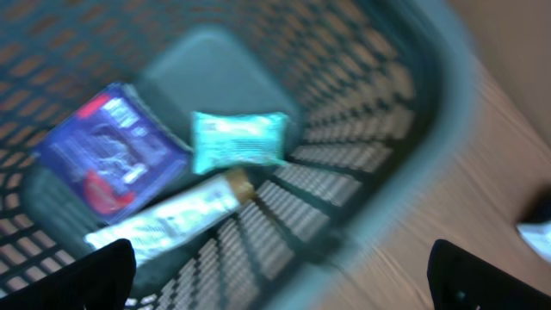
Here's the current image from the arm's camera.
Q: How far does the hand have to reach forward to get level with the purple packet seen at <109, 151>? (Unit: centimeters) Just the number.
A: 23
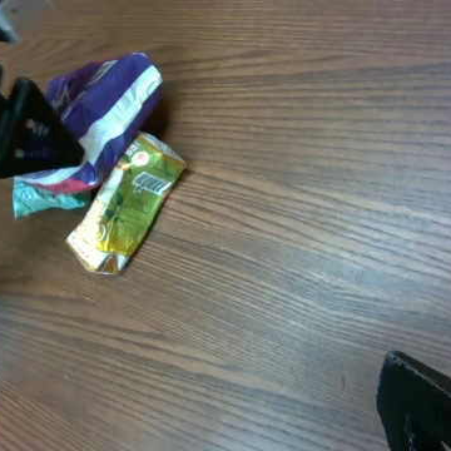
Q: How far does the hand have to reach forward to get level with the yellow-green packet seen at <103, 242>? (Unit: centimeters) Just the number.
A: 26
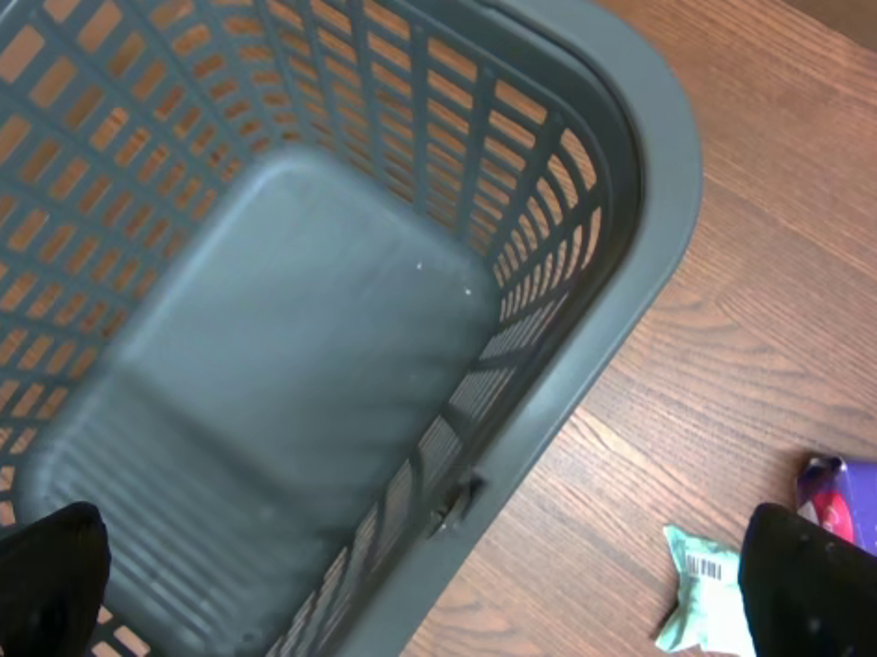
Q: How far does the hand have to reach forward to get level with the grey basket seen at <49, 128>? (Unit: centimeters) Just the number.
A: 24
